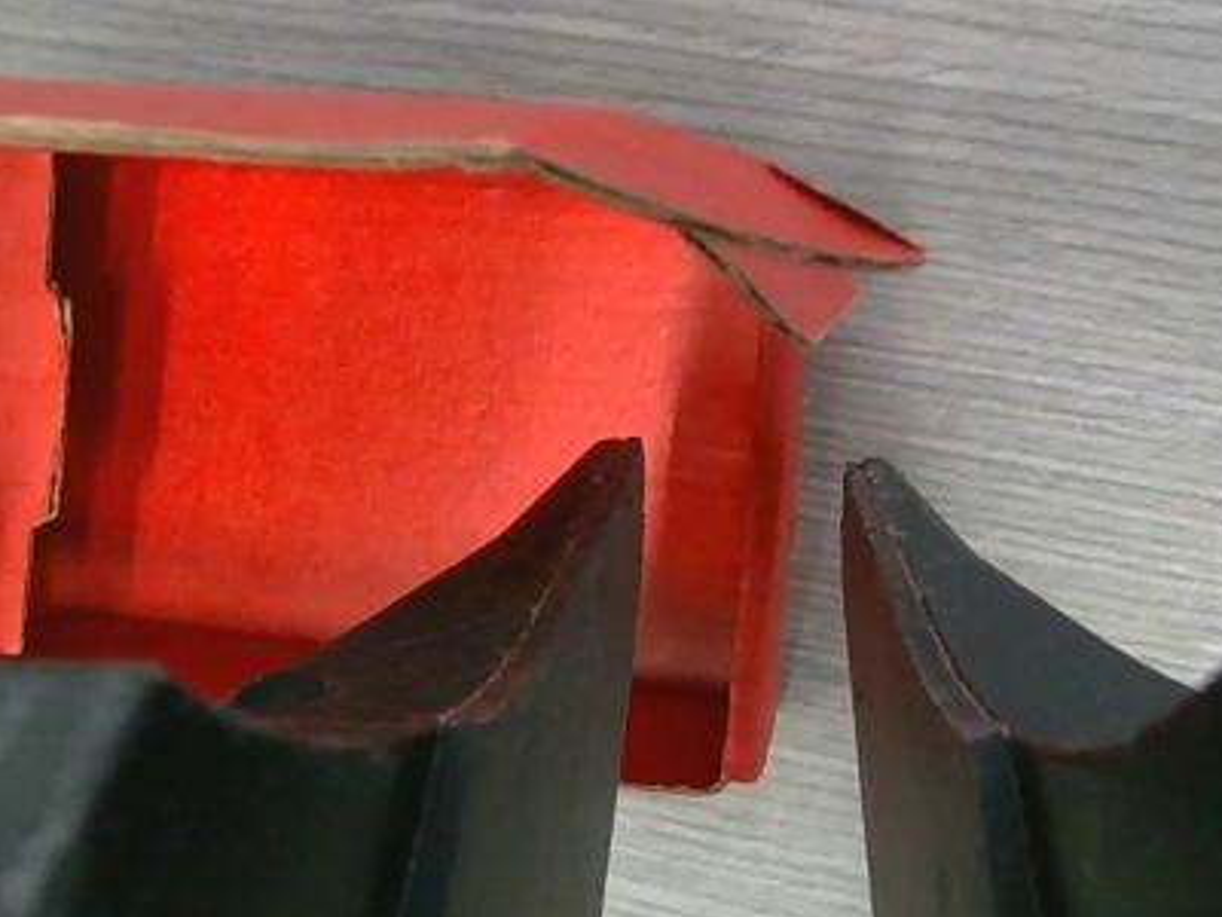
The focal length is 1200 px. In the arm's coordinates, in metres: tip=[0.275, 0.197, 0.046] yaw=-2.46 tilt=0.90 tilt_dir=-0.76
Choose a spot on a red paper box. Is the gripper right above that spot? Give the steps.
Red paper box: pixel (248, 353)
Going straight down, the gripper lands at: (766, 466)
Gap right in the picture ≈ -0.085 m
Gap up in the picture ≈ 0.016 m
Picture right, in the arm's axes = (cos(yaw), sin(yaw)) = (cos(-2.46), sin(-2.46)) = (-0.777, -0.630)
Picture up, in the arm's axes = (-sin(yaw), cos(yaw)) = (0.630, -0.777)
Move = gap right · picture right + gap up · picture up = -0.085 · (-0.777, -0.630) + 0.016 · (0.630, -0.777) = (0.076, 0.041) m
Target = tip + move = (0.275, 0.197) + (0.076, 0.041) = (0.351, 0.238) m
Distance to move = √(0.076² + 0.041²) = 0.086 m
Lined up (within 0.02 m)? 0.086 ≥ 0.02, so no
